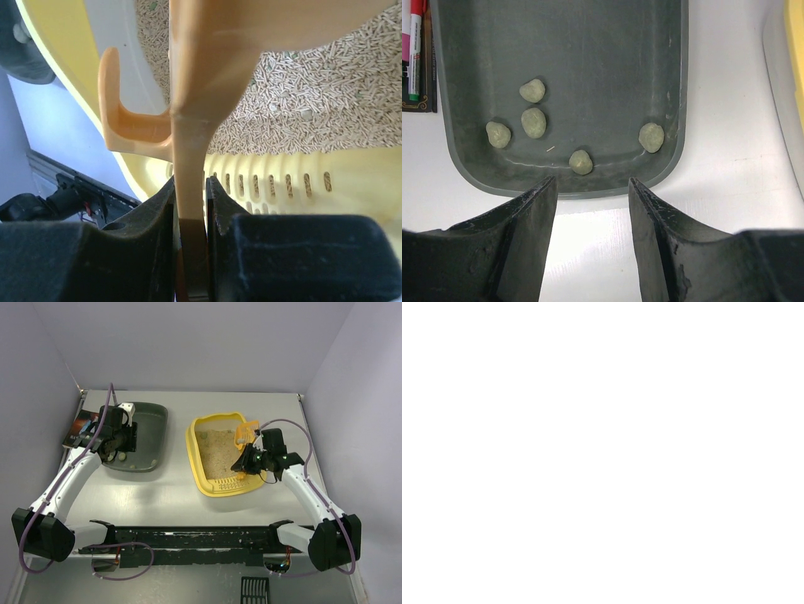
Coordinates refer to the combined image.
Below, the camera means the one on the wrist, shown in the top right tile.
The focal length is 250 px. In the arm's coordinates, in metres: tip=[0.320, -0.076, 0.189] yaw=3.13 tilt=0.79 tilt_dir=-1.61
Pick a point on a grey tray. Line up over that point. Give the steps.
Grey tray: pixel (609, 50)
Spot straight below the gripper: (603, 156)
Offset right in the picture ≈ 0.008 m
Offset up in the picture ≈ 0.133 m
Picture right, in the arm's axes = (cos(yaw), sin(yaw)) = (cos(3.13), sin(3.13)) = (-1.000, 0.012)
Picture up, in the arm's axes = (-sin(yaw), cos(yaw)) = (-0.012, -1.000)
Move = offset right × picture right + offset up × picture up = 0.008 × (-1.000, 0.012) + 0.133 × (-0.012, -1.000) = (-0.010, -0.133) m
Target = tip + move = (0.320, -0.076) + (-0.010, -0.133) = (0.310, -0.209) m
Distance to move = √((-0.010)² + (-0.133)²) = 0.133 m
Lined up already (within 0.02 m)? 0.133 ≥ 0.02, so no
